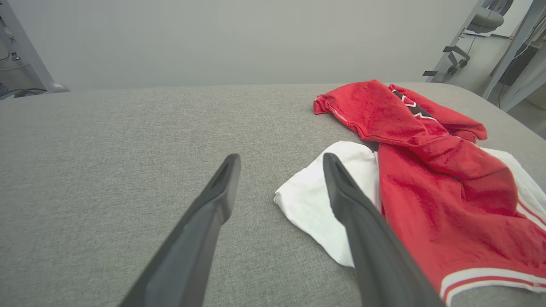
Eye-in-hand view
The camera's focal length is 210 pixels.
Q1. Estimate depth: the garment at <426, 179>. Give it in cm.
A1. The depth is 21.4 centimeters.

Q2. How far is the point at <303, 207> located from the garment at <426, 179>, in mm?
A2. About 136 millimeters apart.

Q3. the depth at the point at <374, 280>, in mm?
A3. It's roughly 54 millimeters from the lens.

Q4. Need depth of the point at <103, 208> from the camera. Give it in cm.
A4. 17.6 centimeters.

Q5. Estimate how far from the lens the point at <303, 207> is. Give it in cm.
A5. It's 19.3 centimeters away.

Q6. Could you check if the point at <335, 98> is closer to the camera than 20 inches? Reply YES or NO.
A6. YES

